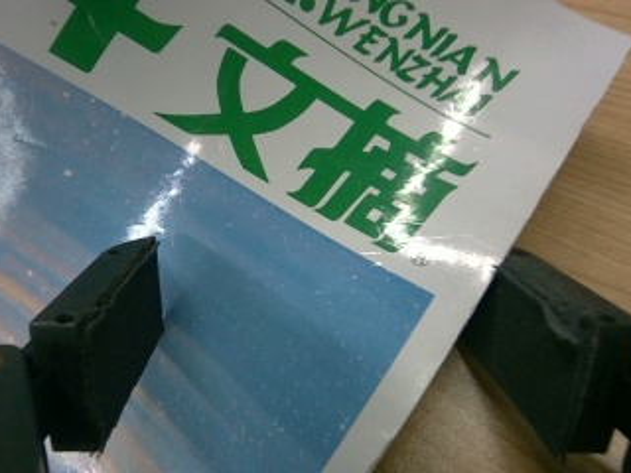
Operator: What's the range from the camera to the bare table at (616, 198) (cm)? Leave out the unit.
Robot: 12
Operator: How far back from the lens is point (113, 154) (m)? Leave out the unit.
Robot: 0.10
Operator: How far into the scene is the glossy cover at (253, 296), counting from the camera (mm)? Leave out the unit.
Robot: 89
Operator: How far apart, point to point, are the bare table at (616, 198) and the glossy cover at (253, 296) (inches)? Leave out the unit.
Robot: 4
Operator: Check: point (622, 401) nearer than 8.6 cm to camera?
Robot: yes
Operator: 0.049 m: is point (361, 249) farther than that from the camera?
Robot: yes
